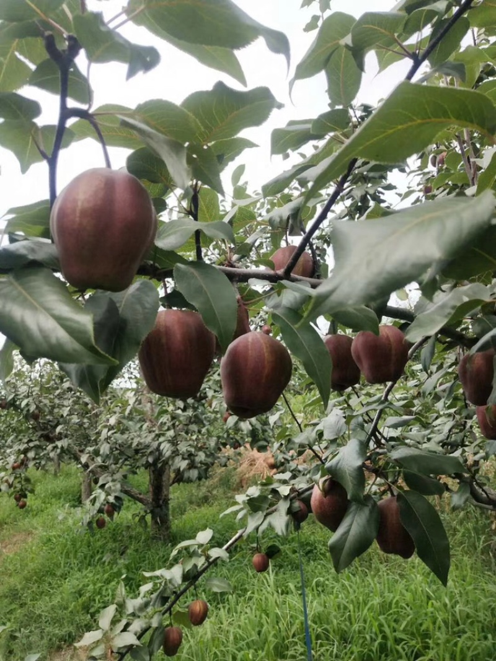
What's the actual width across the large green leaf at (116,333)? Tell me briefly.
roughly 0.053 m
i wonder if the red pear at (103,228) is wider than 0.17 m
Nope.
